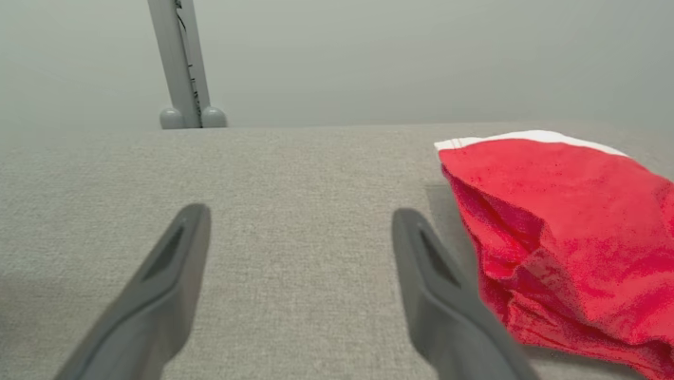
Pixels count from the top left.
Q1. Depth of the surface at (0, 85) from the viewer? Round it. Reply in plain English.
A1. The distance between the lens and the surface at (0, 85) is 70 cm.

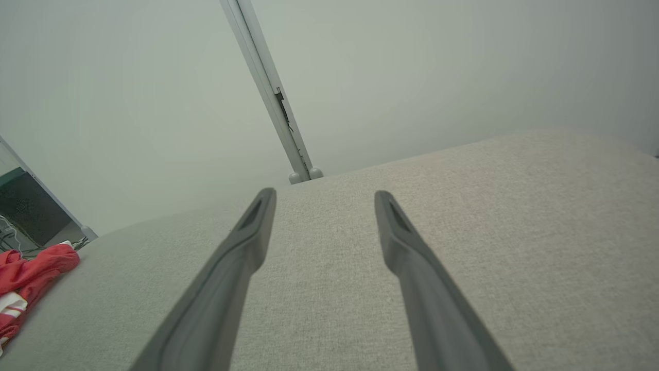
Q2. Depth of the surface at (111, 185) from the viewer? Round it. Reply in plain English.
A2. The distance between the lens and the surface at (111, 185) is 88 cm.

